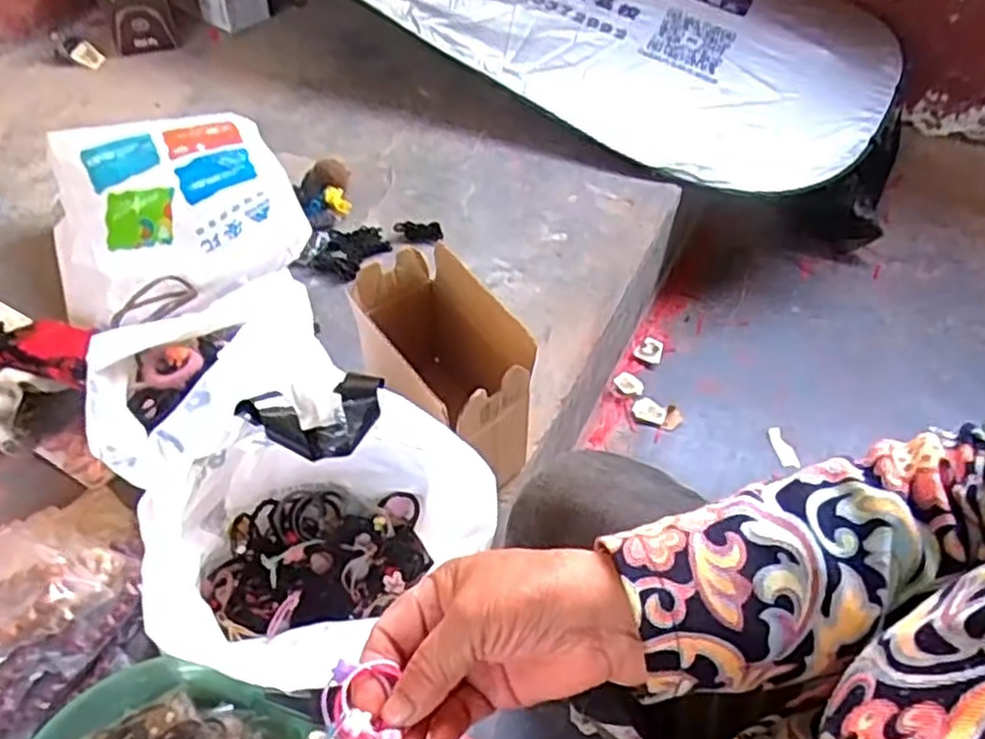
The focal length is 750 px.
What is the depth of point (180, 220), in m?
0.872
